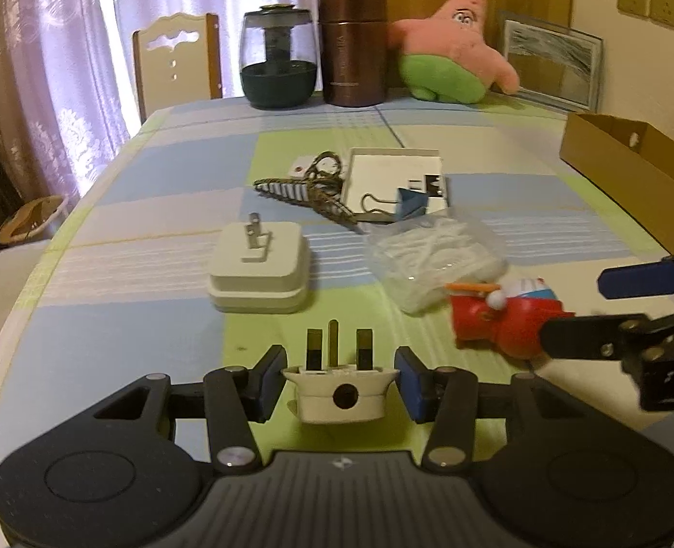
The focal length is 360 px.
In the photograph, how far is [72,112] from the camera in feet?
3.818

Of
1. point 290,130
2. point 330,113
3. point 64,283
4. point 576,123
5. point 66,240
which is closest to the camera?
point 64,283

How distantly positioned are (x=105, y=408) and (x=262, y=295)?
141 mm

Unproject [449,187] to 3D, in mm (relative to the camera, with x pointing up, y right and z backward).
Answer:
(82, 107, -327)

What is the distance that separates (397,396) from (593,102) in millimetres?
669

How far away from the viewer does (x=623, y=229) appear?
0.903ft

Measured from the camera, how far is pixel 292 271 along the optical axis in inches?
8.20

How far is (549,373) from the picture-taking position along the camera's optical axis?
0.177 m

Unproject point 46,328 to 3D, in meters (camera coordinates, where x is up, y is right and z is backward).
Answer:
(-0.042, -0.218, -0.203)

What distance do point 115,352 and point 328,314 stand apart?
0.456 ft

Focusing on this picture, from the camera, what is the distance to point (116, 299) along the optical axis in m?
0.226

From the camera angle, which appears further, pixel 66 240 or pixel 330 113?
pixel 330 113

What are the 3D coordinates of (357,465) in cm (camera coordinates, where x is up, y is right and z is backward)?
(-3.5, 0.4, -5.9)

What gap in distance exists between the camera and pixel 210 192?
33.0 cm

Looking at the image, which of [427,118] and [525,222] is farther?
[427,118]

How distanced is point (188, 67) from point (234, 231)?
1080mm

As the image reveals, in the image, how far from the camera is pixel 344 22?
435 millimetres

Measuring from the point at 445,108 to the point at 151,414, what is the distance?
1.850ft

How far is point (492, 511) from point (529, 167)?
407 mm

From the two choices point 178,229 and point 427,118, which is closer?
point 178,229

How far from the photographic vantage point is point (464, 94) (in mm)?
500

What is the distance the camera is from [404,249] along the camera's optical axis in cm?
22.4

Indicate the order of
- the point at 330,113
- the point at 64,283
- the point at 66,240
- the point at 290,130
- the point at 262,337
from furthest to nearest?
the point at 330,113 → the point at 290,130 → the point at 66,240 → the point at 64,283 → the point at 262,337
